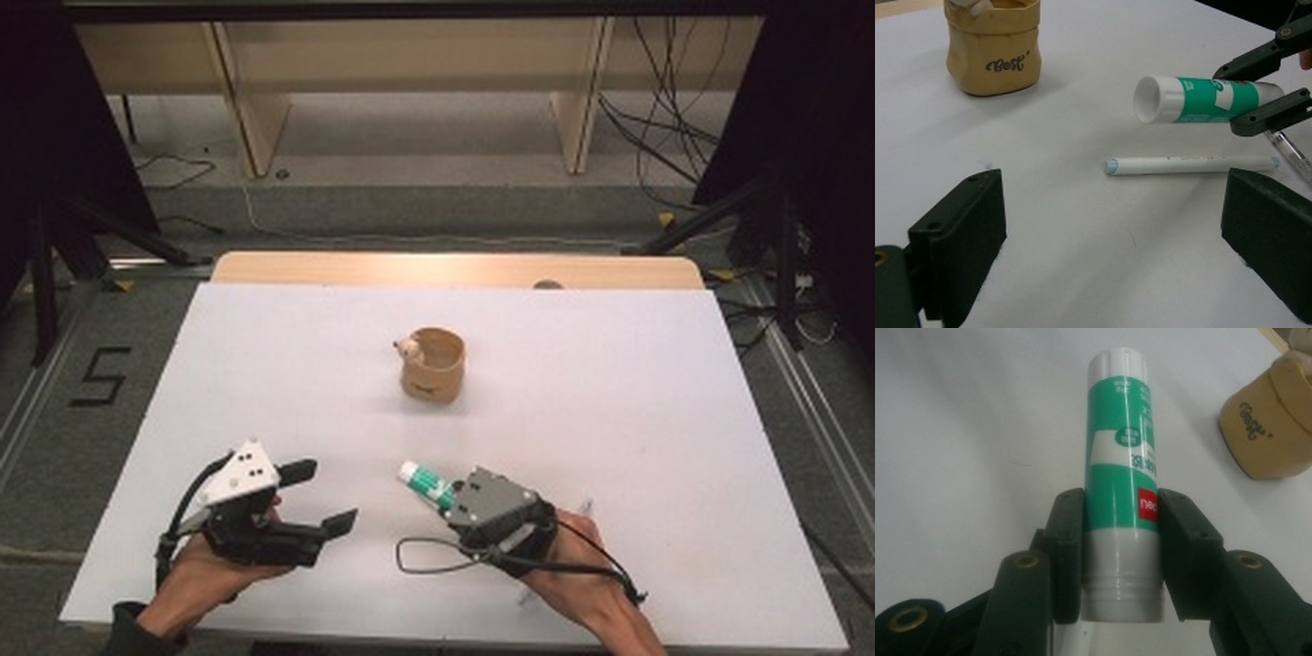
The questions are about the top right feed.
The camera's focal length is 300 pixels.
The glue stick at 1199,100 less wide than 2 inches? yep
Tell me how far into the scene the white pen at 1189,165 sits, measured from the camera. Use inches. About 8.9 inches.
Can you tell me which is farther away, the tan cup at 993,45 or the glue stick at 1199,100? My answer is the tan cup.
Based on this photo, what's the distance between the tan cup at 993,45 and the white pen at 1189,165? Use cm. The distance is about 18.0 centimeters.
